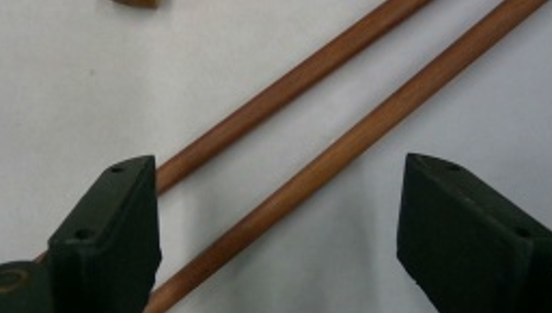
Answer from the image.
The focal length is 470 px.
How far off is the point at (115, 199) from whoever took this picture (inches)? 3.0 in
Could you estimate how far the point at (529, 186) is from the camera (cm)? 12.2 cm
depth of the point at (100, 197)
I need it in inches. 3.1 in
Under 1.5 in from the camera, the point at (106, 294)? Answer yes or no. No
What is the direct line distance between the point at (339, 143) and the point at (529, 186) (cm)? 4.9 cm
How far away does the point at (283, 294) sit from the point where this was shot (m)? 0.121 m
